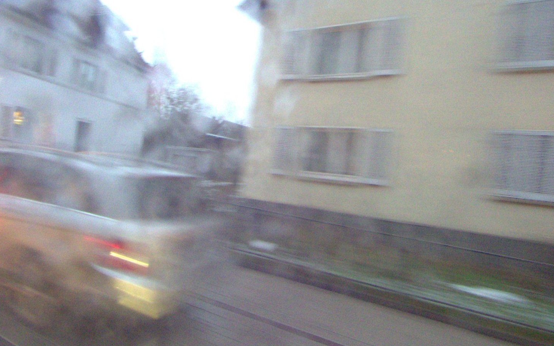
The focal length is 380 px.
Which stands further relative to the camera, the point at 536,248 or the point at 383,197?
the point at 383,197

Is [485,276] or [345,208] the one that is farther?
[345,208]

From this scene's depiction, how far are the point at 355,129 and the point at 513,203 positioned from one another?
11.3 feet

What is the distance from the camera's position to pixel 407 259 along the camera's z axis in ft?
23.2

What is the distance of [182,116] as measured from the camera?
36.3 meters

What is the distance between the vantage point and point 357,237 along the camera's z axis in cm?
789

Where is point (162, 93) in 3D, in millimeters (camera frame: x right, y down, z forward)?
(-2031, -1344, 6561)

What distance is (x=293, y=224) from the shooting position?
979 cm

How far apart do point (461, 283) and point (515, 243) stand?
2269mm

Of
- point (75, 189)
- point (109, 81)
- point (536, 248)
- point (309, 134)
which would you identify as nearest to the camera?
point (75, 189)

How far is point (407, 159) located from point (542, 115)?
244cm

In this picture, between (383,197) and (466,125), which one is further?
(383,197)

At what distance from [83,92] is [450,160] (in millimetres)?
20376

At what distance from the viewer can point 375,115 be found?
8.96m

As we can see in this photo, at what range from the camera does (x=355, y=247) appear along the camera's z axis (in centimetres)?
752

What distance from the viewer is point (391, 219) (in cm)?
862

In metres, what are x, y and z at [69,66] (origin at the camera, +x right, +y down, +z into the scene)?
(-11.59, -5.71, 20.25)

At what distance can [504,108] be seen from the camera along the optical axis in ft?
25.5

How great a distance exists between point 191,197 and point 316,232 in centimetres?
565

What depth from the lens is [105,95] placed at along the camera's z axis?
22968 millimetres

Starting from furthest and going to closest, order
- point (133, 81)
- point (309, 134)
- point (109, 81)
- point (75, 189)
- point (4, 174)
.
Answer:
point (133, 81), point (109, 81), point (309, 134), point (4, 174), point (75, 189)

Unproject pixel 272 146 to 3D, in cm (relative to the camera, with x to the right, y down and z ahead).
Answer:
(-15, -68, 1021)

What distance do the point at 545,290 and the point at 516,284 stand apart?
374 mm
